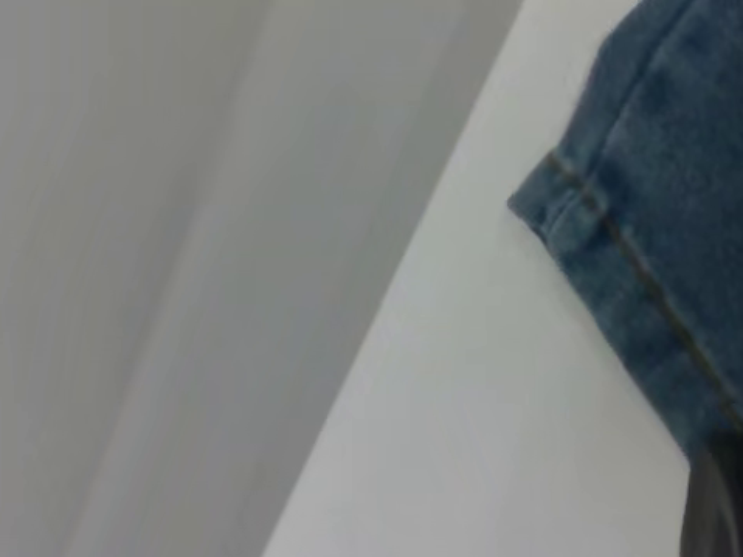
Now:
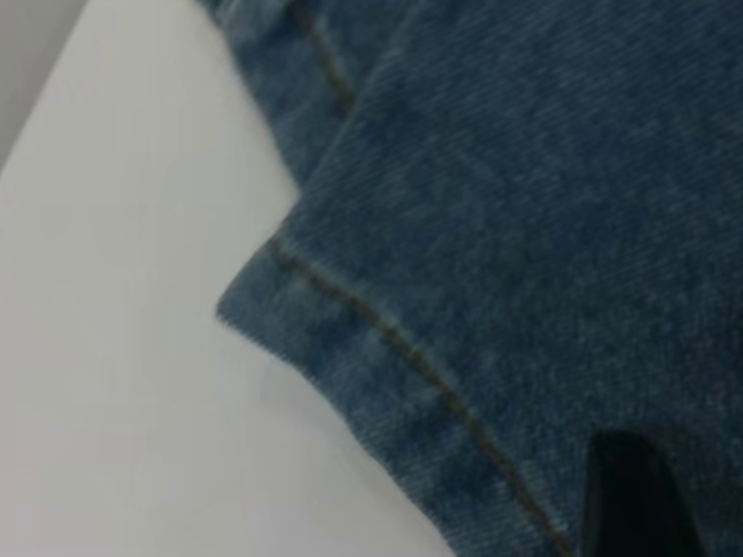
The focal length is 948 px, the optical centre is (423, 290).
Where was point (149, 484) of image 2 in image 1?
out of view
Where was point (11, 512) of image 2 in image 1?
out of view
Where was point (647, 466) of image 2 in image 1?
on the gripper
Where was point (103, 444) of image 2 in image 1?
out of view
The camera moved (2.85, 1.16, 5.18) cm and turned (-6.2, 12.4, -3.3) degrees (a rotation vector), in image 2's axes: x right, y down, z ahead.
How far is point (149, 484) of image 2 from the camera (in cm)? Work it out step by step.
Match in image 1: out of view, so can't triangulate
Estimated depth ~ 17.2 cm
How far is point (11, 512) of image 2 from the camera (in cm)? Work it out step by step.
Match in image 1: out of view, so can't triangulate
Estimated depth ~ 18.6 cm
